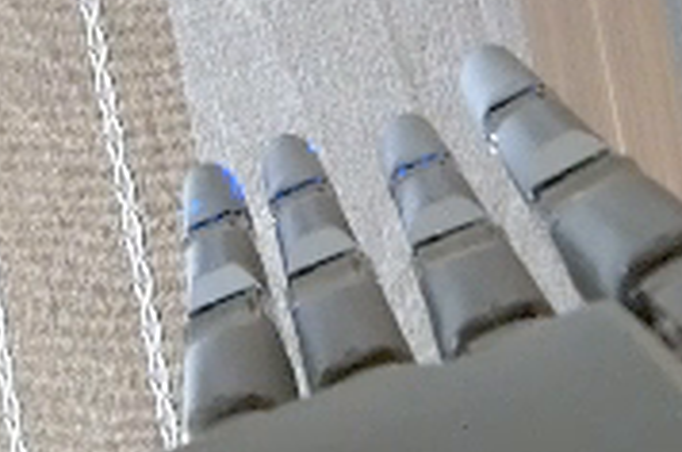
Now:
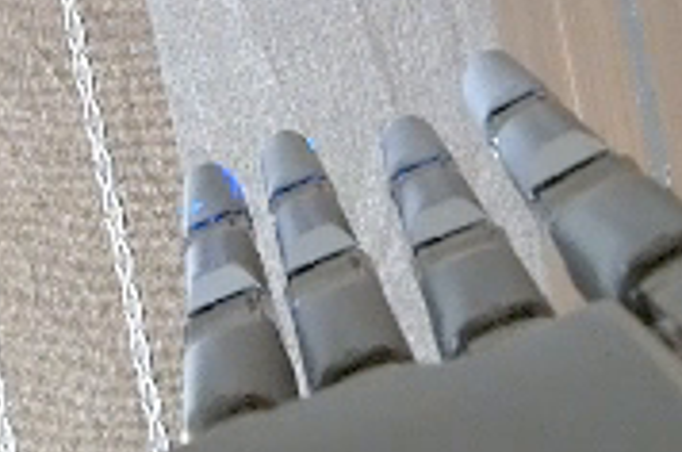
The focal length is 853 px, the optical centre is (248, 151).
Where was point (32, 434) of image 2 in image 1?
out of view
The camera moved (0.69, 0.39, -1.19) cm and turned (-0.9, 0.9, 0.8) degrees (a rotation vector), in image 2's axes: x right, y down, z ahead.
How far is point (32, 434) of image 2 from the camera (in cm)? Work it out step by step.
Match in image 1: out of view, so can't triangulate
Depth by eye: about 59.5 cm
